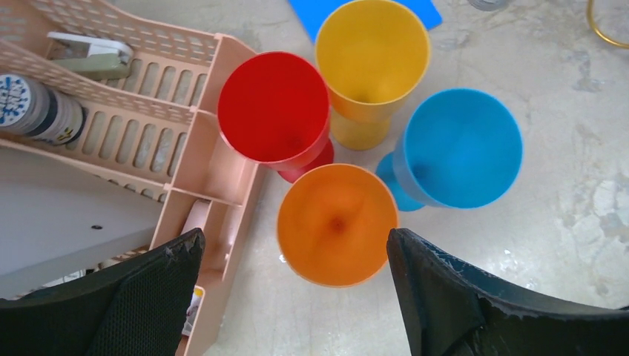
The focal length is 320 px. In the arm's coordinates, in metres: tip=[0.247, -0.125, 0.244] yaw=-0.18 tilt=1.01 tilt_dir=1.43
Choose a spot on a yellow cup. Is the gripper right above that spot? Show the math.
Yellow cup: at (372, 46)
Going straight down, the gripper lands at: (319, 236)
Error right in the picture ≈ 0.049 m
Error up in the picture ≈ 0.166 m
Picture right, in the arm's axes = (cos(yaw), sin(yaw)) = (cos(-0.18), sin(-0.18)) = (0.984, -0.179)
Picture up, in the arm's axes = (-sin(yaw), cos(yaw)) = (0.179, 0.984)
Move = error right · picture right + error up · picture up = 0.049 · (0.984, -0.179) + 0.166 · (0.179, 0.984) = (0.078, 0.155) m
New position = tip + move = (0.247, -0.125) + (0.078, 0.155) = (0.325, 0.030) m
Distance to move = √(0.078² + 0.155²) = 0.174 m
Lined up (within 0.02 m)? 0.174 ≥ 0.02, so no
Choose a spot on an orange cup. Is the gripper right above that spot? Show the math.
Orange cup: at (337, 219)
Going straight down, the gripper lands at: (319, 236)
Error right in the picture ≈ 0.015 m
Error up in the picture ≈ 0.017 m
Picture right, in the arm's axes = (cos(yaw), sin(yaw)) = (cos(-0.18), sin(-0.18)) = (0.984, -0.179)
Picture up, in the arm's axes = (-sin(yaw), cos(yaw)) = (0.179, 0.984)
Move = error right · picture right + error up · picture up = 0.015 · (0.984, -0.179) + 0.017 · (0.179, 0.984) = (0.018, 0.014) m
New position = tip + move = (0.247, -0.125) + (0.018, 0.014) = (0.265, -0.111) m
Distance to move = √(0.018² + 0.014²) = 0.023 m
Lined up (within 0.02 m)? 0.023 ≥ 0.02, so no
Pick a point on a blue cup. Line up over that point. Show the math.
Blue cup: at (451, 166)
Going straight down, the gripper lands at: (319, 236)
Error right in the picture ≈ 0.121 m
Error up in the picture ≈ 0.063 m
Picture right, in the arm's axes = (cos(yaw), sin(yaw)) = (cos(-0.18), sin(-0.18)) = (0.984, -0.179)
Picture up, in the arm's axes = (-sin(yaw), cos(yaw)) = (0.179, 0.984)
Move = error right · picture right + error up · picture up = 0.121 · (0.984, -0.179) + 0.063 · (0.179, 0.984) = (0.130, 0.040) m
New position = tip + move = (0.247, -0.125) + (0.130, 0.040) = (0.377, -0.085) m
Distance to move = √(0.130² + 0.040²) = 0.136 m
Lined up already (within 0.02 m)? 0.136 ≥ 0.02, so no
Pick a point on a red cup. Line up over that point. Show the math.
Red cup: at (274, 100)
Going straight down, the gripper lands at: (319, 236)
Error right in the picture ≈ -0.039 m
Error up in the picture ≈ 0.117 m
Picture right, in the arm's axes = (cos(yaw), sin(yaw)) = (cos(-0.18), sin(-0.18)) = (0.984, -0.179)
Picture up, in the arm's axes = (-sin(yaw), cos(yaw)) = (0.179, 0.984)
Move = error right · picture right + error up · picture up = -0.039 · (0.984, -0.179) + 0.117 · (0.179, 0.984) = (-0.017, 0.122) m
New position = tip + move = (0.247, -0.125) + (-0.017, 0.122) = (0.230, -0.003) m
Distance to move = √((-0.017)² + 0.122²) = 0.123 m
Lined up already (within 0.02 m)? 0.123 ≥ 0.02, so no
